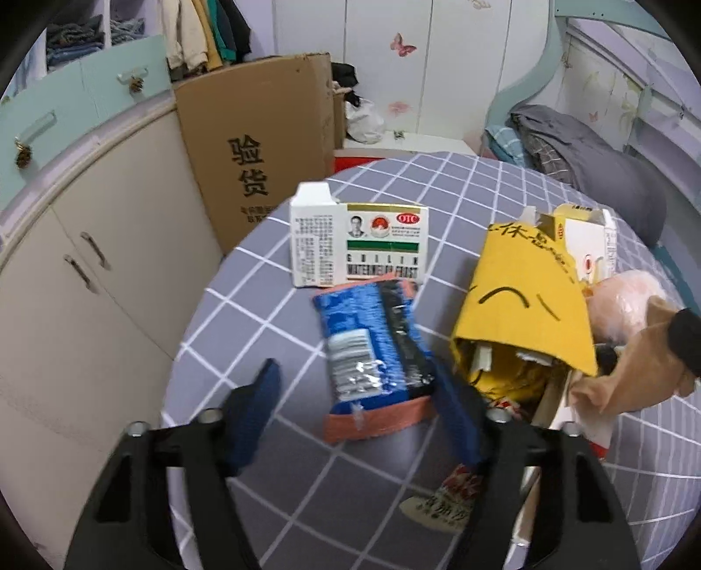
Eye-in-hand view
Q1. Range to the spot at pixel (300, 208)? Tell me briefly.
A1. The z-distance from the camera to the spot at pixel (300, 208) is 0.144 metres.

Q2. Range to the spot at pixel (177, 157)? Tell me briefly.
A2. The z-distance from the camera to the spot at pixel (177, 157) is 0.651 metres.

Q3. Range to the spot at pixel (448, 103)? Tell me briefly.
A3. The z-distance from the camera to the spot at pixel (448, 103) is 1.073 metres.

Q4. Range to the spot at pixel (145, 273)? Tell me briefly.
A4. The z-distance from the camera to the spot at pixel (145, 273) is 0.600 metres.

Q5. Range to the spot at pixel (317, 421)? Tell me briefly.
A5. The z-distance from the camera to the spot at pixel (317, 421) is 0.110 metres.

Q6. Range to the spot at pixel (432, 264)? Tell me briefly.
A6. The z-distance from the camera to the spot at pixel (432, 264) is 0.172 metres.

